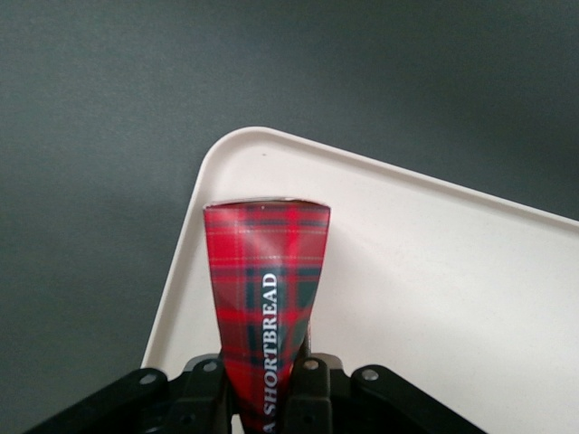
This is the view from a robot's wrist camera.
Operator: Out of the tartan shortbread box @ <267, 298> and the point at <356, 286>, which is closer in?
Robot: the tartan shortbread box @ <267, 298>
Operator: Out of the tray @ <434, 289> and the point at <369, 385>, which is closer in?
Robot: the point at <369, 385>
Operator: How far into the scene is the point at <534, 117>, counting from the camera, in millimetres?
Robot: 224mm
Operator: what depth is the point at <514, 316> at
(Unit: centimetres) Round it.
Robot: 22cm
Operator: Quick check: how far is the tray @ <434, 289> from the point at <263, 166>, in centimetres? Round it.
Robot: 13cm
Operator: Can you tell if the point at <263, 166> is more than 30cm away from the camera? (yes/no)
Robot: no
